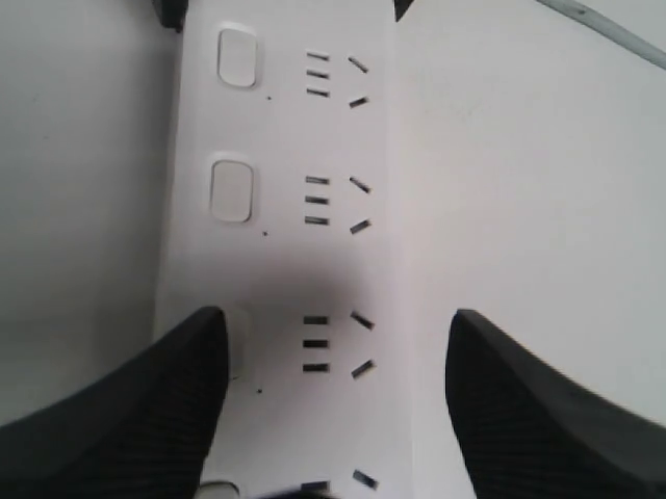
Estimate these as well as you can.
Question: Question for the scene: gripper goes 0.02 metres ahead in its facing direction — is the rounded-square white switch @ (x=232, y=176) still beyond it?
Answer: yes

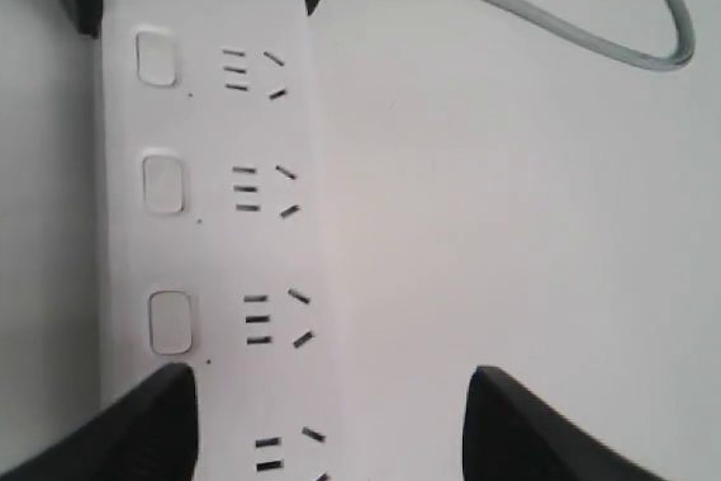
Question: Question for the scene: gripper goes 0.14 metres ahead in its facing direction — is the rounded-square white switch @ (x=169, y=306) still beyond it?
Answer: no

